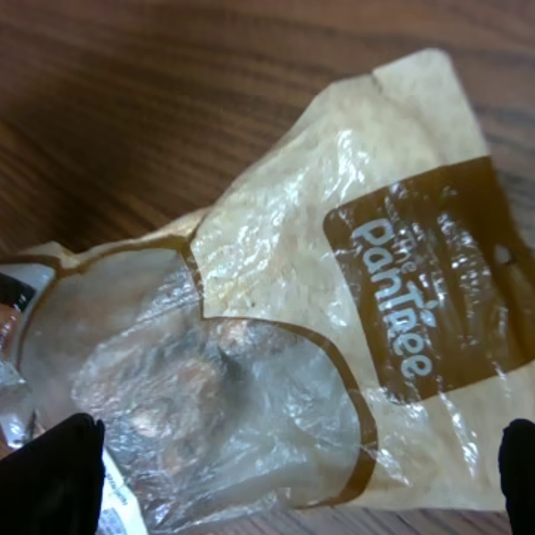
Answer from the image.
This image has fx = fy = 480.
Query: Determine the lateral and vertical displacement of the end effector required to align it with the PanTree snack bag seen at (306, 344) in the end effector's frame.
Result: left by 0.3 cm; down by 2.3 cm
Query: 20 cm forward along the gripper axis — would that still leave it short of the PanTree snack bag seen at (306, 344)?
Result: no
